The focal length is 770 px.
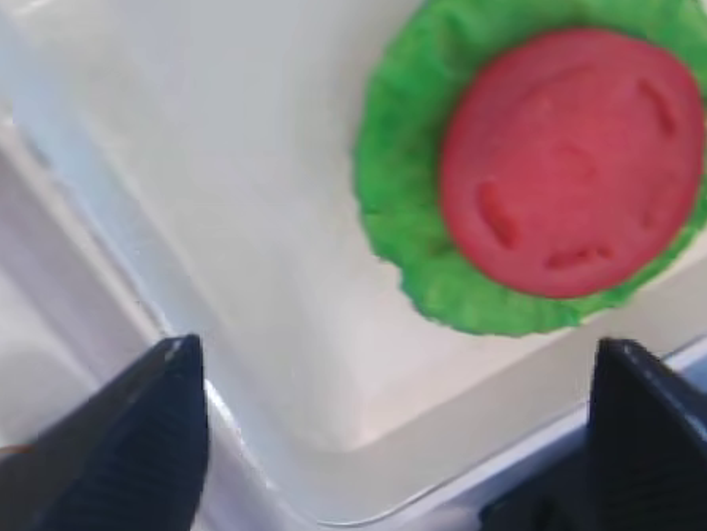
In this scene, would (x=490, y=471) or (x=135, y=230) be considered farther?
(x=490, y=471)

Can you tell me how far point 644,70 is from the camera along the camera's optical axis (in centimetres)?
20.1

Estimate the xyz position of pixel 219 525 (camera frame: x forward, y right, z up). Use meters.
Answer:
(0.286, -0.046, -0.090)

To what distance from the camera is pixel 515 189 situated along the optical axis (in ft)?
0.682

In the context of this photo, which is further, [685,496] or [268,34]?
[268,34]

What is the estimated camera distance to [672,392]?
98 millimetres

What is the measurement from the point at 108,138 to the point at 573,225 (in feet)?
0.429

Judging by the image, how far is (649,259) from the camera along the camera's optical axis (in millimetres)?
227

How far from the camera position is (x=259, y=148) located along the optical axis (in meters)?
0.226

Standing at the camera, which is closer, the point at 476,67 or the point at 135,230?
the point at 476,67

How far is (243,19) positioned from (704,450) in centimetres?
16.5

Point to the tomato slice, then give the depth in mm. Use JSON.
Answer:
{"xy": [571, 164], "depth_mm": 207}

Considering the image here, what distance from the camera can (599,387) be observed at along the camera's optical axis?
0.118 meters

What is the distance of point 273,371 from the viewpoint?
0.862 ft

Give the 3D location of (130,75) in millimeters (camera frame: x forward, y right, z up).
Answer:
(209, -60, 51)

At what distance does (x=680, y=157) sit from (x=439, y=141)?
68mm

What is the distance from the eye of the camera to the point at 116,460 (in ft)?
0.298
